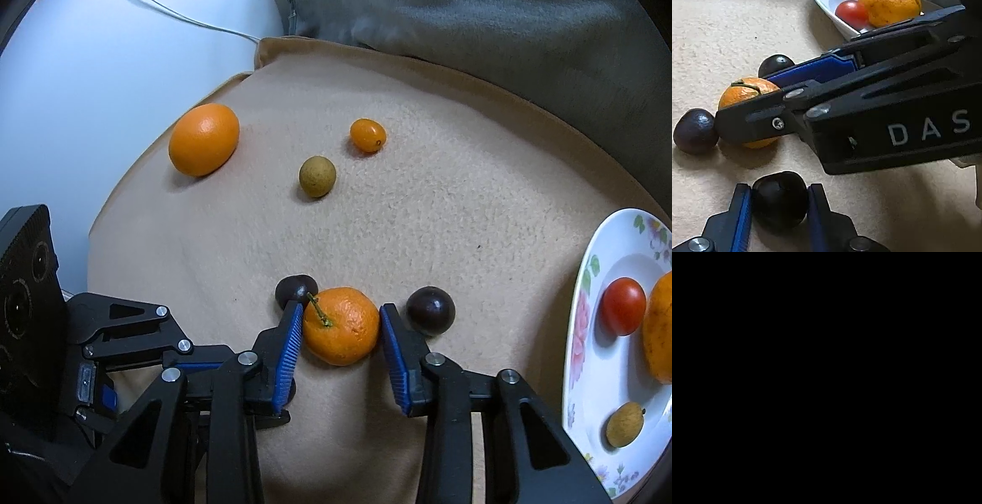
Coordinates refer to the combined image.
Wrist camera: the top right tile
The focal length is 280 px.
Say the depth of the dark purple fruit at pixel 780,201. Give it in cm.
around 10.7 cm
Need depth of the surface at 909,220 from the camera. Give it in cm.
around 15.5 cm
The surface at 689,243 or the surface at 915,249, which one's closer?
the surface at 689,243
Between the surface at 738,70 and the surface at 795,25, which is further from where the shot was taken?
the surface at 795,25
